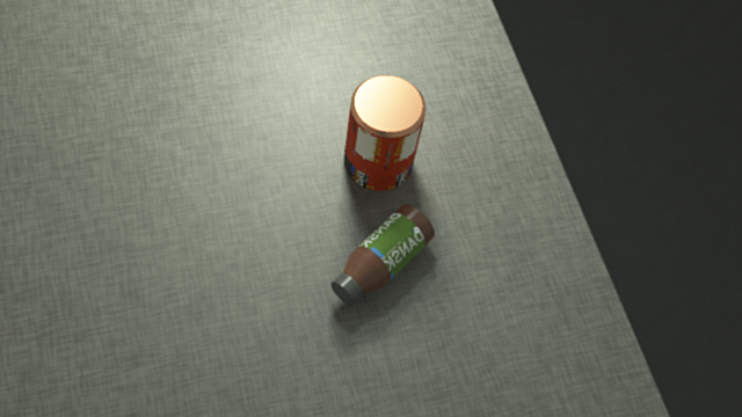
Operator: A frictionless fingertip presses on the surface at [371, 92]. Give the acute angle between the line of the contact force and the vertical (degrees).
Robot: 0 degrees.
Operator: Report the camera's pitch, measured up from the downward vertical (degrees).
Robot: 30 degrees.
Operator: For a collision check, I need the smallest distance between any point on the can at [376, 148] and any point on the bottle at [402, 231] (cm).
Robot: 3.3 centimeters.
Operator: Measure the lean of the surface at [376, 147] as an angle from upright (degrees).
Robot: 0 degrees.
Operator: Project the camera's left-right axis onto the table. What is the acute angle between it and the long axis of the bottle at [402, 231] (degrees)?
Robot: 48 degrees.
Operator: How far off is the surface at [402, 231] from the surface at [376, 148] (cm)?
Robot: 8.5 centimeters.
